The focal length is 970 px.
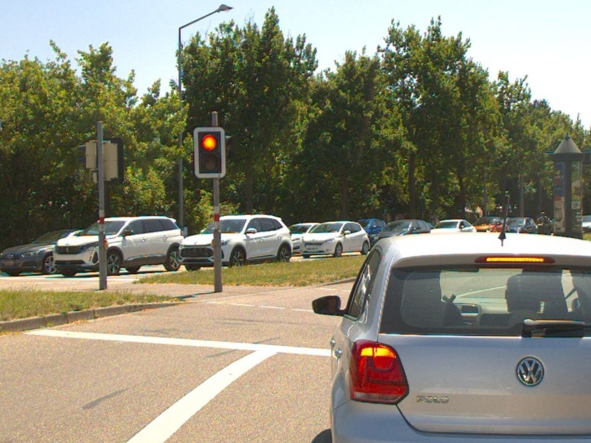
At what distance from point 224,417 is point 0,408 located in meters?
1.88

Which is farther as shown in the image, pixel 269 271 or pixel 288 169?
pixel 288 169

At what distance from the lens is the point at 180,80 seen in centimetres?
4252

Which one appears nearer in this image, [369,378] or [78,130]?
[369,378]

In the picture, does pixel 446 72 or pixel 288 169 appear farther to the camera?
pixel 446 72

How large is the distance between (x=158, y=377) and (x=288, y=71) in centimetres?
3628

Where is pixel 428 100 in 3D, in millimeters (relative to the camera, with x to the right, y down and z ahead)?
(8075, -7040, 58634)

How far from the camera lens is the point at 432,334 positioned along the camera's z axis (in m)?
4.03

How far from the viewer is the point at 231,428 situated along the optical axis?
7.35 metres

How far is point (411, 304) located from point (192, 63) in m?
40.7

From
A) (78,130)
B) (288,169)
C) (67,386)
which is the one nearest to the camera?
(67,386)

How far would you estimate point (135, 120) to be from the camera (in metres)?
38.8

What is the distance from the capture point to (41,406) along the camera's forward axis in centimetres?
808

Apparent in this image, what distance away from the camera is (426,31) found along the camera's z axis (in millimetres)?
62885

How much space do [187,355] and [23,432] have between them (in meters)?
4.07

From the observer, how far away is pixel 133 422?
747cm

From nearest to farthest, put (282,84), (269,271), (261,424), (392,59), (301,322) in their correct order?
(261,424) → (301,322) → (269,271) → (282,84) → (392,59)

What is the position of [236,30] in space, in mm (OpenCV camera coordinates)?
(-2688, -8298, 44332)

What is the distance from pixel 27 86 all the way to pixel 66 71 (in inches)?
135

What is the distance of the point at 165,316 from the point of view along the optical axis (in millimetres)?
15517

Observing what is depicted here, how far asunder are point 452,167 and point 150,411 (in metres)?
63.1

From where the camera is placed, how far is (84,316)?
14.8m

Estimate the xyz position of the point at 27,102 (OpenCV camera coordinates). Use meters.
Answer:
(-10.72, -4.54, 39.46)
